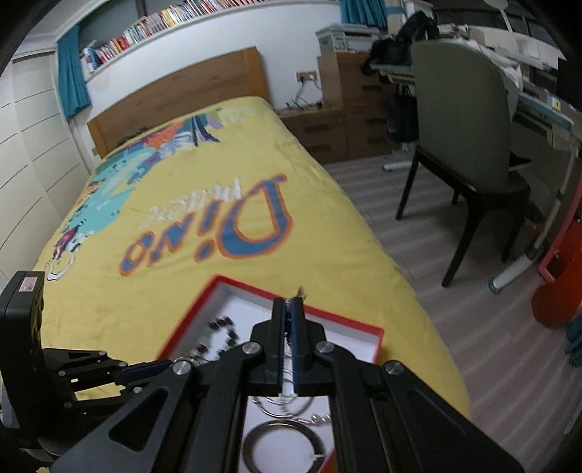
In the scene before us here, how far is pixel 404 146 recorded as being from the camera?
1.46 metres

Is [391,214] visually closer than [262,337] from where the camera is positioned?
No

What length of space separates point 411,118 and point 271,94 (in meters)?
1.05

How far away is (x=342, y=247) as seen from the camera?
0.32 meters

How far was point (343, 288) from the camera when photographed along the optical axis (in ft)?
0.88

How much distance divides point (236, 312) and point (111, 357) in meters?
0.22

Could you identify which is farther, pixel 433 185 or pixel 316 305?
pixel 433 185

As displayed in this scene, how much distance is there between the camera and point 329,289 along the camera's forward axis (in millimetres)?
269

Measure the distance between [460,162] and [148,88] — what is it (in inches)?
77.89

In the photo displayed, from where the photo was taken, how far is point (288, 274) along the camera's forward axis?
0.29 metres

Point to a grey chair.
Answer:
(465, 119)

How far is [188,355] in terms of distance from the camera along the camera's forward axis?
22.5cm

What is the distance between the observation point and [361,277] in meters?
0.28

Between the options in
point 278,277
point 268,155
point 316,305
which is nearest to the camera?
point 316,305

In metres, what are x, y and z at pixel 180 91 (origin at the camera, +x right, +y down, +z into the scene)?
(-0.804, -1.154, 1.242)

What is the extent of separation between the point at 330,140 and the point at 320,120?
168mm

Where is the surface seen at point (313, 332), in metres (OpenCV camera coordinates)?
(0.011, 0.038, 0.092)

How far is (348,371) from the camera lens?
0.06 meters
